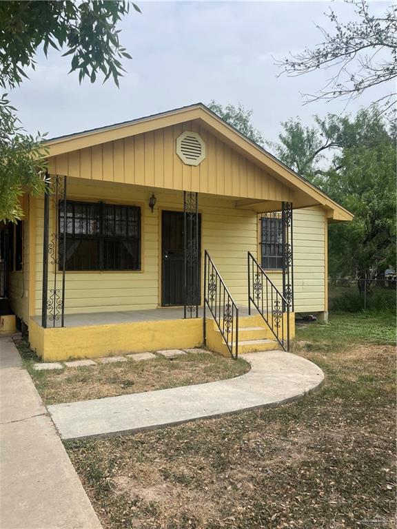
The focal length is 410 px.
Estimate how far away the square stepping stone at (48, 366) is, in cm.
516.8
